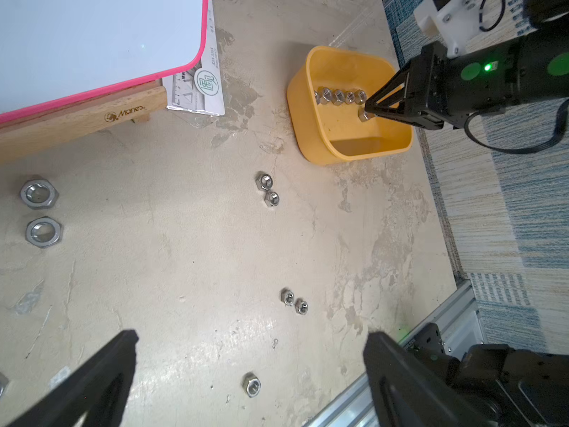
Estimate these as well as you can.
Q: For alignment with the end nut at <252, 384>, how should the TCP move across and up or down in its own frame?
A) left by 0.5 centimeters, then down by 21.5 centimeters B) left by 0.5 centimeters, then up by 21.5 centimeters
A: A
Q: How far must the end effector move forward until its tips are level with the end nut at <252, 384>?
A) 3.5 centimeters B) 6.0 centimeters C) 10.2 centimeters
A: C
